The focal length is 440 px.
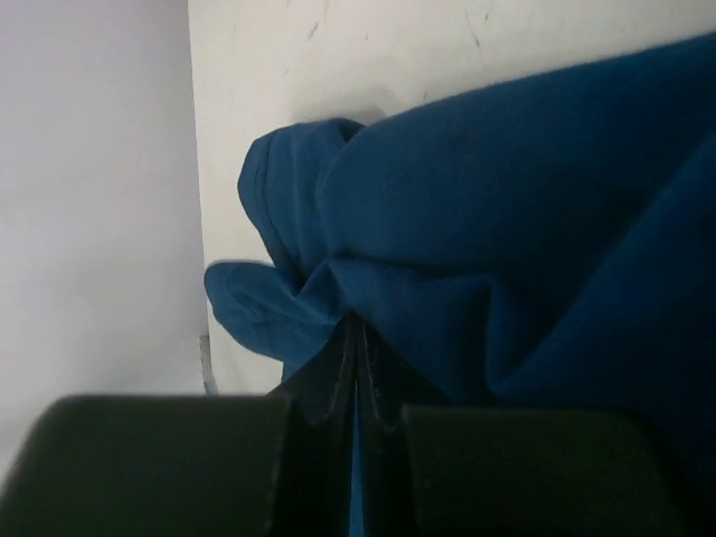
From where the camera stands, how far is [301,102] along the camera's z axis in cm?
18.6

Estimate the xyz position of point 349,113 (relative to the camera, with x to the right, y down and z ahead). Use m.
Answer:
(-0.003, -0.056, 0.153)

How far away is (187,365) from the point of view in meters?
0.648

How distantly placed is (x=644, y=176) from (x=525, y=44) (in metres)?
0.036

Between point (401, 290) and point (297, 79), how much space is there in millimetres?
116

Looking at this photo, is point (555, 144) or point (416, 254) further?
point (416, 254)

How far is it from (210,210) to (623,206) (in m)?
0.380

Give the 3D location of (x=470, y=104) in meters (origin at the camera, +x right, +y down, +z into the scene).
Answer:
(0.024, -0.036, 0.092)

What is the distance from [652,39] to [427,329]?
0.261ft

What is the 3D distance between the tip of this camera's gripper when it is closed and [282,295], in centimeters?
3.2

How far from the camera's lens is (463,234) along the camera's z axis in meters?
0.104

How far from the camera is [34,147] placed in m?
0.406

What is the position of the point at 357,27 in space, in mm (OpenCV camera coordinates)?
(-1, -79, 139)

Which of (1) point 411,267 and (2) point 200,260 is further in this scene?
(2) point 200,260

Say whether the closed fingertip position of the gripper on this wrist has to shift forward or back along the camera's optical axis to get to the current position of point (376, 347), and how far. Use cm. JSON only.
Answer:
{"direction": "back", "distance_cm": 4.2}

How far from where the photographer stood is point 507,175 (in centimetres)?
9.1

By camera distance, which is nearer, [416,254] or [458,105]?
[458,105]

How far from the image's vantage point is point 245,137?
26.7 cm

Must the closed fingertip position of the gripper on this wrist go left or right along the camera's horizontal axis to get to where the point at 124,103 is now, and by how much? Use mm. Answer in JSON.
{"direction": "left", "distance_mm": 227}

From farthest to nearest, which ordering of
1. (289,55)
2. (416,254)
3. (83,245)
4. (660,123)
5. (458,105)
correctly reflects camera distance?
1. (83,245)
2. (289,55)
3. (416,254)
4. (458,105)
5. (660,123)

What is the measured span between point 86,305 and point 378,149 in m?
0.527

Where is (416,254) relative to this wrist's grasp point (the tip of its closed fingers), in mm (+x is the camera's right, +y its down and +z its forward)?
(17, -23, -33)

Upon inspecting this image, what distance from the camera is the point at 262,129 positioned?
237 millimetres

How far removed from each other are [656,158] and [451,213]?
0.139ft

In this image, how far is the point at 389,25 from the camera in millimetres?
125

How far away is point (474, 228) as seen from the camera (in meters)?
0.101

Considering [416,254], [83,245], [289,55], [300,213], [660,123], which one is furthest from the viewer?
[83,245]
